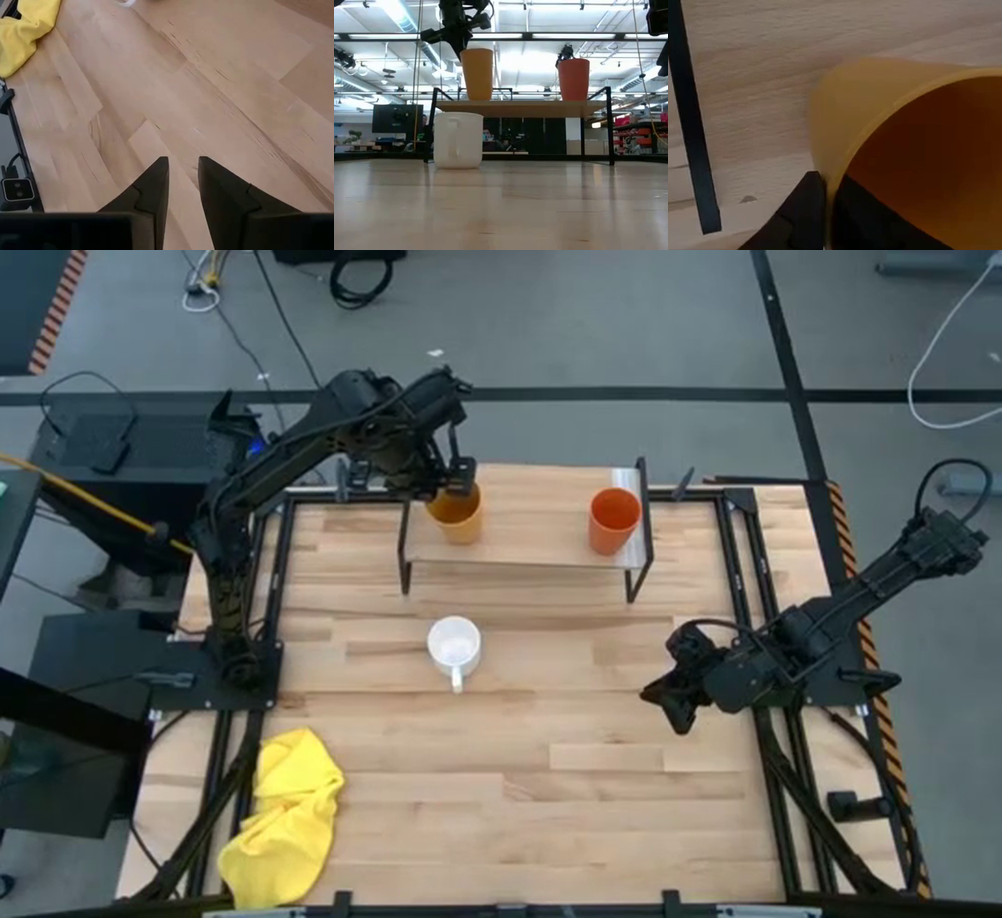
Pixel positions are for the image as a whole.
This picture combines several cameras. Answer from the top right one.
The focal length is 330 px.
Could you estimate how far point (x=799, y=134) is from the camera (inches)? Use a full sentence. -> The range from the camera to point (x=799, y=134) is 8.5 in.
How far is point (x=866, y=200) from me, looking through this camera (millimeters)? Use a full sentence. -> The camera is separated from point (x=866, y=200) by 84 mm.
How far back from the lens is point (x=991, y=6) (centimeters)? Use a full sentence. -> The z-distance from the camera to point (x=991, y=6) is 23.8 cm.
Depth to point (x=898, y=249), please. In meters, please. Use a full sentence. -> The depth of point (x=898, y=249) is 0.061 m.
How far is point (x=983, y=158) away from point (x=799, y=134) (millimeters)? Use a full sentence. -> Measured point to point, point (x=983, y=158) and point (x=799, y=134) are 110 mm apart.
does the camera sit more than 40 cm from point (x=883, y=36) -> no
